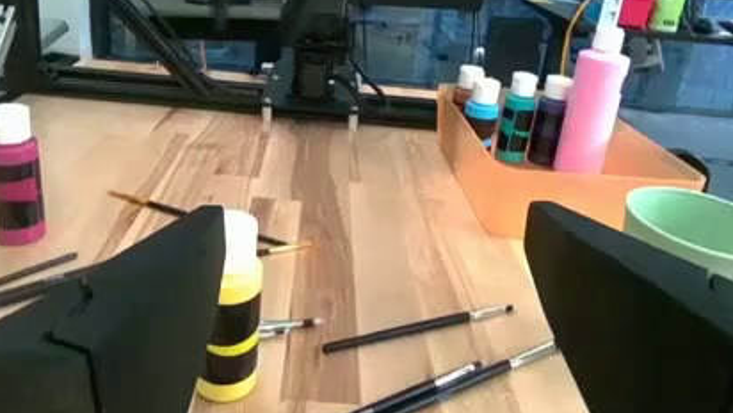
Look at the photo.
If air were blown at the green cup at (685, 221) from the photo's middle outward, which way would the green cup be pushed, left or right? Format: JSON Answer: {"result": "right"}
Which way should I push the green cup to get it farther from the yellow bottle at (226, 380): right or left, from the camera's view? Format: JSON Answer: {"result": "right"}
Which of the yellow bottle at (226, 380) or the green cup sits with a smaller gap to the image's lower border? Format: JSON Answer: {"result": "the yellow bottle"}
